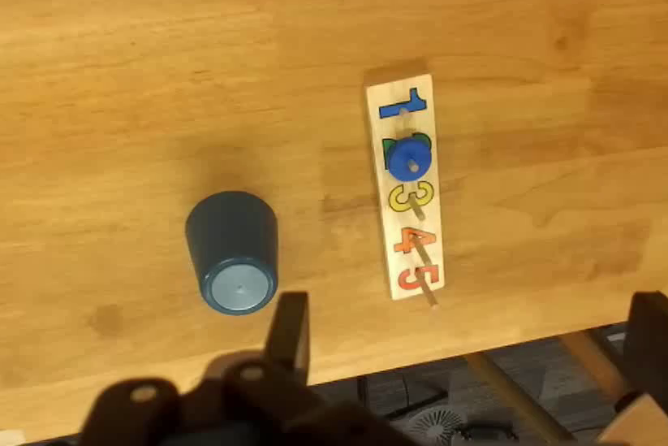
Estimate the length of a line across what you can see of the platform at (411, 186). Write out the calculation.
Actual size ≈ 5.4 cm
Opposite edges: (378, 190), (438, 183)
Apparent size = √((438 - 378)² + (190 - 183)²) = 60 px
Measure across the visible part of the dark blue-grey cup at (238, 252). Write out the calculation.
Actual size ≈ 6.8 cm
Opposite edges: (189, 254), (278, 252)
Apparent size = √((278 - 189)² + (254 - 252)²) = 89 px
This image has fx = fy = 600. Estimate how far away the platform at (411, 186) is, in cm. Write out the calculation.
Depth = focal length · actual size / apparent size = 600 · 5.4 / 60 = 54.0 cm
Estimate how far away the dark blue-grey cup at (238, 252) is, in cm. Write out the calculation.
Depth = focal length · actual size / apparent size = 600 · 6.8 / 89 = 45.8 cm
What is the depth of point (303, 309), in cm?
14.0
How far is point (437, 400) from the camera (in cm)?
186.8
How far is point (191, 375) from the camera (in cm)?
58.1
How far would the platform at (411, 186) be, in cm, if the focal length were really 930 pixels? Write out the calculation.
Depth = focal length · actual size / apparent size = 930 · 5.4 / 60 = 83.7 cm
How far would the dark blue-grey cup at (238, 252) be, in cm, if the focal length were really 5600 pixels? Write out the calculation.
Depth = focal length · actual size / apparent size = 5600 · 6.8 / 89 = 427.9 cm
